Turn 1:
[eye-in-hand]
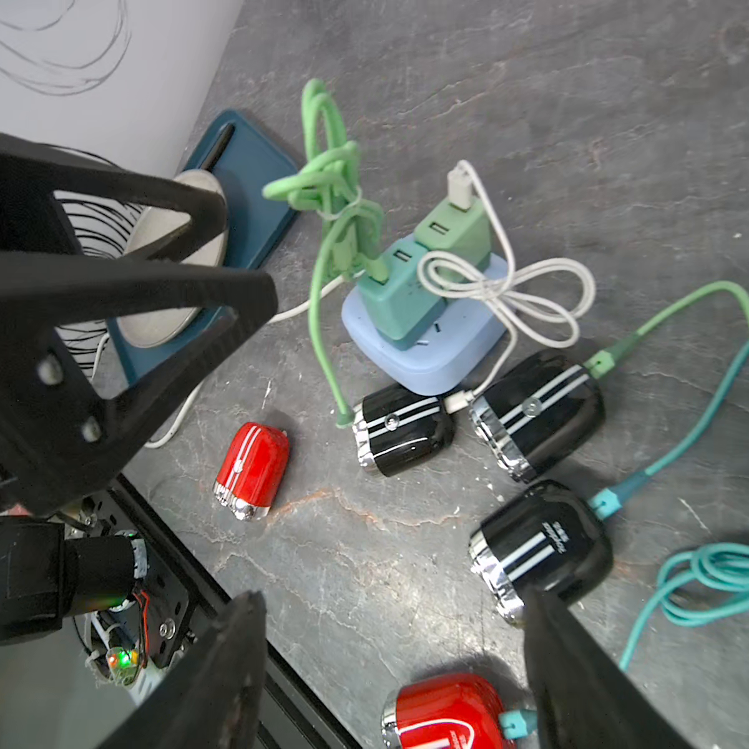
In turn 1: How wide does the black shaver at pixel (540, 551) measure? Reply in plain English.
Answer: Roughly 7 cm.
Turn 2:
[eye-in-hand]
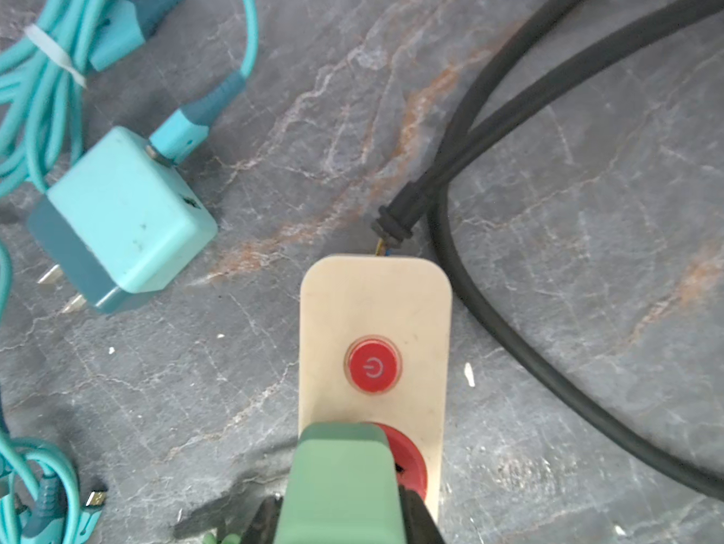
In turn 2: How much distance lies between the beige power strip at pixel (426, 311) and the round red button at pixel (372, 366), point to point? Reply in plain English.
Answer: Roughly 2 cm.
